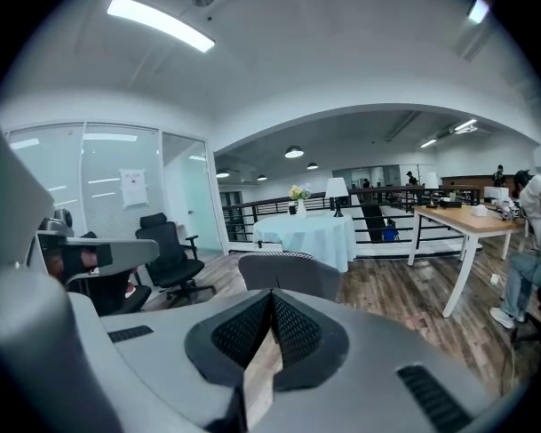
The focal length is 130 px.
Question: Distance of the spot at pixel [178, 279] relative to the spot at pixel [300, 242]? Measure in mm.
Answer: 1188 mm.

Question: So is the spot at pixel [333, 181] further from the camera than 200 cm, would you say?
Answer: Nope.

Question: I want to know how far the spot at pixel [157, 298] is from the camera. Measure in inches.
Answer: 50.5 in.

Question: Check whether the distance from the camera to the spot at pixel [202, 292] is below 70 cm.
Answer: Nope.

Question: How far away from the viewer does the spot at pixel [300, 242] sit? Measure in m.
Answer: 0.922 m.

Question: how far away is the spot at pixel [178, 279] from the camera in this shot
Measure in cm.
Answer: 106.9 cm.

